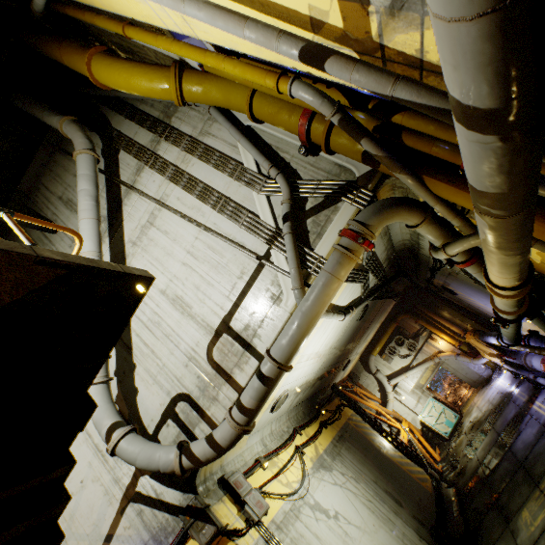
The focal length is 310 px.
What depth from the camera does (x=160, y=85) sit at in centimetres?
734

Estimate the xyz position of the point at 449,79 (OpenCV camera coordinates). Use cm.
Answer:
(97, -106, 162)

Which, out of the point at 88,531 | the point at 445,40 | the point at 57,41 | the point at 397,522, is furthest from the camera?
the point at 397,522

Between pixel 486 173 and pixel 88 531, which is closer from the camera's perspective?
pixel 486 173

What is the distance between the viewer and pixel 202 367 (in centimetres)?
740

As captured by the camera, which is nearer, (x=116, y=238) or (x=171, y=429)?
(x=171, y=429)

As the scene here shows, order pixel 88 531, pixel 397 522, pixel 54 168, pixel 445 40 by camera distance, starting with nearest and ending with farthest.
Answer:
pixel 445 40, pixel 88 531, pixel 397 522, pixel 54 168

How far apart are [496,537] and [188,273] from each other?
12.1m

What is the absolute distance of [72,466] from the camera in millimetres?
4457

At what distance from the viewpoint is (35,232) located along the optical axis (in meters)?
11.2

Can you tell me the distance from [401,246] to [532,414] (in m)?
8.22

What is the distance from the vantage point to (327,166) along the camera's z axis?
685 centimetres

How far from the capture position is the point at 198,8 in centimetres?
391

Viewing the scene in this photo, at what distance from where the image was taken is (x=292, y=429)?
1167 cm

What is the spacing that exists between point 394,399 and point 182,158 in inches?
823

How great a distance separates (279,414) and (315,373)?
2.24 meters

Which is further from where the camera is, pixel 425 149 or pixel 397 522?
pixel 397 522

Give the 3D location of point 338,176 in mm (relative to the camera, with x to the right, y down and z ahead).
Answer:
(1465, -2136, 6705)

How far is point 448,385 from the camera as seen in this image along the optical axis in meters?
27.6

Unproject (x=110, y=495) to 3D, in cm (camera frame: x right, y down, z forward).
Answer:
(-357, 493, 714)

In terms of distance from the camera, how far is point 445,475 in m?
15.5

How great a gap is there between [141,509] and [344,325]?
793 centimetres

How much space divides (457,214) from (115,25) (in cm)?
833
